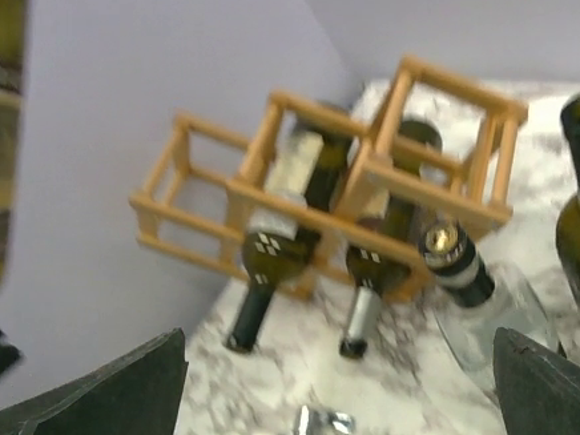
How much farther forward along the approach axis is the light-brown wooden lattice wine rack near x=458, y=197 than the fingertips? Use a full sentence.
Only counting the approach direction, the light-brown wooden lattice wine rack near x=458, y=197 is forward of the fingertip plane by 23.5 centimeters.

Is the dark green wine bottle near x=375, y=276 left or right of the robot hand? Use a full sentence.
Aligning the TCP with the dark green wine bottle near x=375, y=276 requires a shift to the right.

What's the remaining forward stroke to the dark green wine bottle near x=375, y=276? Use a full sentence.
Along the gripper's pointing direction, the dark green wine bottle near x=375, y=276 lies ahead of the fingertips by 27.4 centimeters.

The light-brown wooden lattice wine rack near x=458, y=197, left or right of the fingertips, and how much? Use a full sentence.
Taken left-right from the claw, the light-brown wooden lattice wine rack near x=458, y=197 is located 8.7 centimeters to the right.

